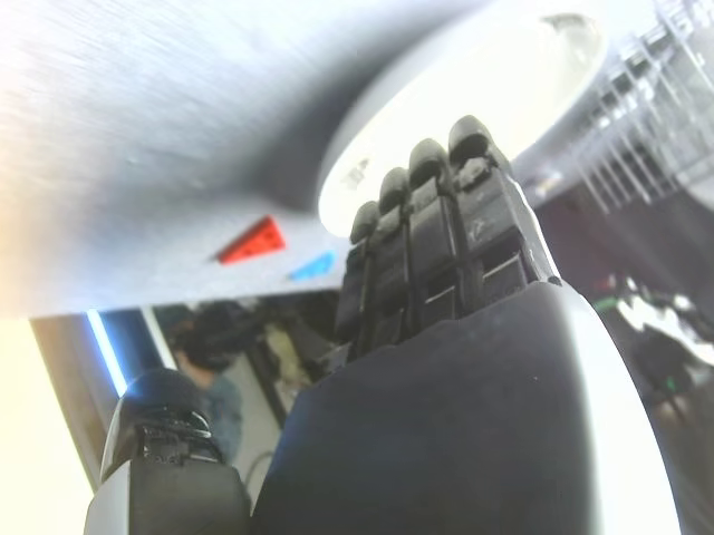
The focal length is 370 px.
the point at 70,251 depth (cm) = 18
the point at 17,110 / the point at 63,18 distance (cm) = 3
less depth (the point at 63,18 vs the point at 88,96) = point at 63,18
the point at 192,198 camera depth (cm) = 19
